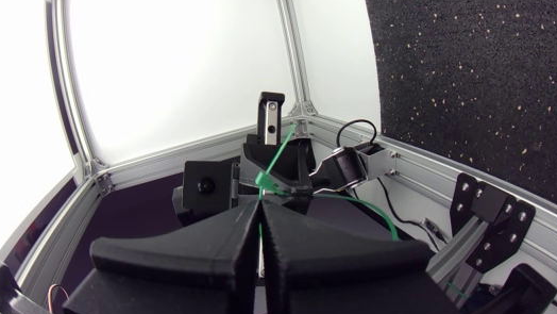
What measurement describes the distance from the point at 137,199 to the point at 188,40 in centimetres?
258.7

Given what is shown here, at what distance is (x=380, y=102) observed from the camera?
482 millimetres

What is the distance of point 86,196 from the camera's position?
51.2 cm

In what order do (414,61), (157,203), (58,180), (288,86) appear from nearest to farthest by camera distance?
1. (414,61)
2. (58,180)
3. (288,86)
4. (157,203)

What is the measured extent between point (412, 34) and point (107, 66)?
0.79 metres

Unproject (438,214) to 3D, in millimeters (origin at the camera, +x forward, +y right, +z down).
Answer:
(412, 332, 123)

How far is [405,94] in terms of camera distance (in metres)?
0.41

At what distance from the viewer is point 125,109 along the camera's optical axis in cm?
62.7

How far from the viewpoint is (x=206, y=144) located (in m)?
0.73

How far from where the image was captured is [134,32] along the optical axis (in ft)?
1.85

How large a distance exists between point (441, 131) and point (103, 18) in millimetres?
919

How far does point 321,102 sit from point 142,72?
0.56m

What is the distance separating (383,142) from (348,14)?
0.30m

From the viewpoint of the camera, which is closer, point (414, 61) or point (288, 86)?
point (414, 61)

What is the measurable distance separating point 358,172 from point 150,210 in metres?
2.61

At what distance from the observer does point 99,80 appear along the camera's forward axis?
0.56 metres

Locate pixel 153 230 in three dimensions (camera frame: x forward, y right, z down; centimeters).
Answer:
(204.7, -119.4, 73.2)

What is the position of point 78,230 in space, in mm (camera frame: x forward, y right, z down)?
(423, -487, 193)

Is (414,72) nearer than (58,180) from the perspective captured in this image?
Yes

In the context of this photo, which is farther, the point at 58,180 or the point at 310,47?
the point at 310,47

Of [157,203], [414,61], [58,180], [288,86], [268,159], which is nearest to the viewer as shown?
[268,159]

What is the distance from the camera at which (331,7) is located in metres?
0.52

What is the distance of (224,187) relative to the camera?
0.668 feet
